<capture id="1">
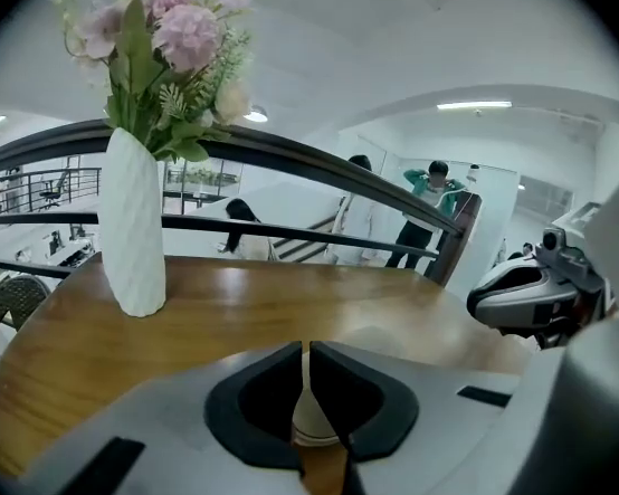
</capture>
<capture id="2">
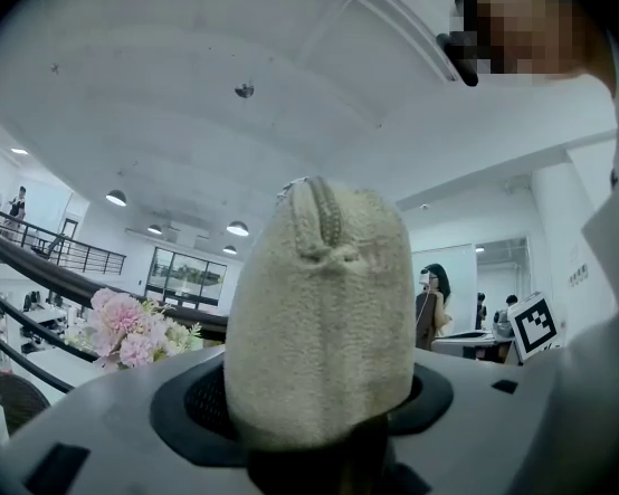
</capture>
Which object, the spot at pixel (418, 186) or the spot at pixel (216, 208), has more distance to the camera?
Farther: the spot at pixel (216, 208)
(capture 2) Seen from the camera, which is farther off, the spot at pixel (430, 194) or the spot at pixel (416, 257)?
The more distant is the spot at pixel (416, 257).
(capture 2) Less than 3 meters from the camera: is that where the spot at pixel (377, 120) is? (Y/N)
Y
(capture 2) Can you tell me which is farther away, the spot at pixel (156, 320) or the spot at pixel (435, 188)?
I'd go with the spot at pixel (435, 188).
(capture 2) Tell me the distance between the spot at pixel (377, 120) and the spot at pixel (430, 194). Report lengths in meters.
It's about 1.54 meters.
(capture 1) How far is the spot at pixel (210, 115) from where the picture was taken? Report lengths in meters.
0.11 meters.
